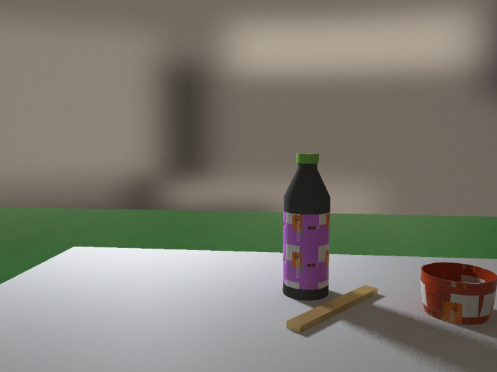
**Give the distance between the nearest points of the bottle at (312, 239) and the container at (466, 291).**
roughly 11.8 centimetres

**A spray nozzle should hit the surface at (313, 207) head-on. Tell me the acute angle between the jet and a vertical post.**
roughly 90°

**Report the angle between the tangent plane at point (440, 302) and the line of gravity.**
roughly 6°

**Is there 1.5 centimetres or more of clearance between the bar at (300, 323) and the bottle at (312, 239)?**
yes

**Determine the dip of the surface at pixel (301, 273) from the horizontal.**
roughly 90°

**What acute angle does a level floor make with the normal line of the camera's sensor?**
roughly 7°

